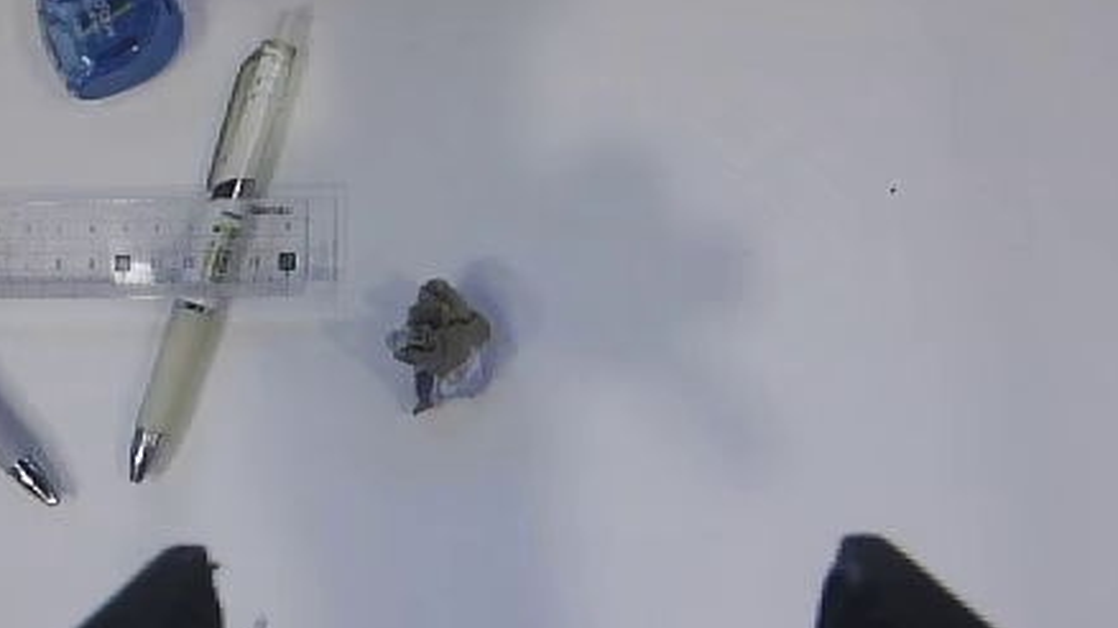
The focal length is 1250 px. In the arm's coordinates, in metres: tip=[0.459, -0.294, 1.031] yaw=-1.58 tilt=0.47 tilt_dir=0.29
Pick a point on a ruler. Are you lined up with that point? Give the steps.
Ruler: at (72, 246)
Spot straight below the gripper: (620, 420)
Offset right in the image ~ -0.164 m
Offset up in the image ~ 0.052 m
Image right, in the arm's axes = (cos(yaw), sin(yaw)) = (cos(-1.58), sin(-1.58)) = (-0.009, -1.000)
Image up, in the arm's axes = (-sin(yaw), cos(yaw)) = (1.000, -0.009)
Move = offset right * image right + offset up * image up = -0.164 * (-0.009, -1.000) + 0.052 * (1.000, -0.009) = (0.053, 0.164) m
New position = tip + move = (0.459, -0.294) + (0.053, 0.164) = (0.512, -0.130) m
Length of the move = sqrt(0.053**2 + 0.164**2) = 0.172 m
Lined up (within 0.02 m)? 0.172 >= 0.02, so no
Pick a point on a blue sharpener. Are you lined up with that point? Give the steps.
Blue sharpener: at (113, 19)
Spot straight below the gripper: (620, 420)
Offset right in the image ~ -0.151 m
Offset up in the image ~ 0.121 m
Image right, in the arm's axes = (cos(yaw), sin(yaw)) = (cos(-1.58), sin(-1.58)) = (-0.009, -1.000)
Image up, in the arm's axes = (-sin(yaw), cos(yaw)) = (1.000, -0.009)
Move = offset right * image right + offset up * image up = -0.151 * (-0.009, -1.000) + 0.121 * (1.000, -0.009) = (0.122, 0.150) m
New position = tip + move = (0.459, -0.294) + (0.122, 0.150) = (0.581, -0.144) m
Length of the move = sqrt(0.122**2 + 0.150**2) = 0.193 m
Lined up (within 0.02 m)? 0.193 >= 0.02, so no
